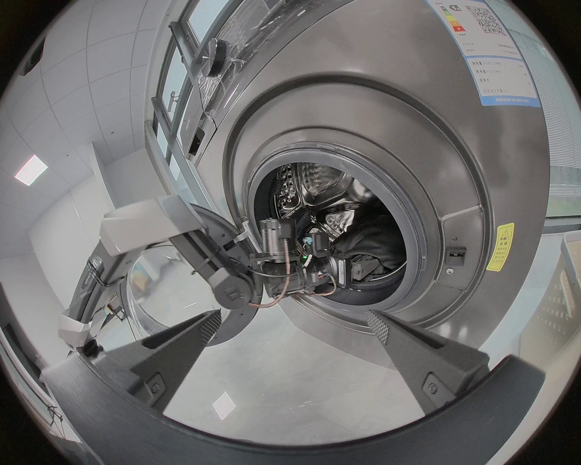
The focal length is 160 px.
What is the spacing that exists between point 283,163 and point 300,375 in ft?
2.096

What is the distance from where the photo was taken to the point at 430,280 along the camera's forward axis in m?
0.142

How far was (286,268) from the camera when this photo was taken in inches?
9.04

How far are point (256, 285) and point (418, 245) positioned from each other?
0.702 feet

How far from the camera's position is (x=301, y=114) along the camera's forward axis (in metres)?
0.141

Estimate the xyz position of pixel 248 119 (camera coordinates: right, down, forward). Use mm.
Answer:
(-57, -153, 183)

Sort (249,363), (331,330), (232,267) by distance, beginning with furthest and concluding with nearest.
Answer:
(249,363) > (331,330) > (232,267)

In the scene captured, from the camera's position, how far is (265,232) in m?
0.228

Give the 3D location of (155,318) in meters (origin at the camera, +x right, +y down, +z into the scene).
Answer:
(-0.378, 0.245, 0.321)

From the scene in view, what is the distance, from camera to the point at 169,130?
1.723m

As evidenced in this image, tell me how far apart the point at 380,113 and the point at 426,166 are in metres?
0.057

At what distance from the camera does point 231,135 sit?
215 mm

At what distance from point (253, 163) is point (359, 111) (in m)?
0.171

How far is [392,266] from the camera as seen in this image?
0.879 ft

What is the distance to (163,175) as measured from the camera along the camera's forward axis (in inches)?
88.40

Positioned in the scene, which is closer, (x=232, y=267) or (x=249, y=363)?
(x=232, y=267)

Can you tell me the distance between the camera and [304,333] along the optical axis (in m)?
0.593

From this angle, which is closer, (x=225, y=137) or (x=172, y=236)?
(x=172, y=236)

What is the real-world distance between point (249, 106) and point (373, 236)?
33.3cm

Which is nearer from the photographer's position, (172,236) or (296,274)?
(172,236)

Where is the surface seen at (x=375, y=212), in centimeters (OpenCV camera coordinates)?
(24.5, -5.4, 41.9)

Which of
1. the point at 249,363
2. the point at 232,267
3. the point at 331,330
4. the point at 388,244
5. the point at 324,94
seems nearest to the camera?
the point at 324,94

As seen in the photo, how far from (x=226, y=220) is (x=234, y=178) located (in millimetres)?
112
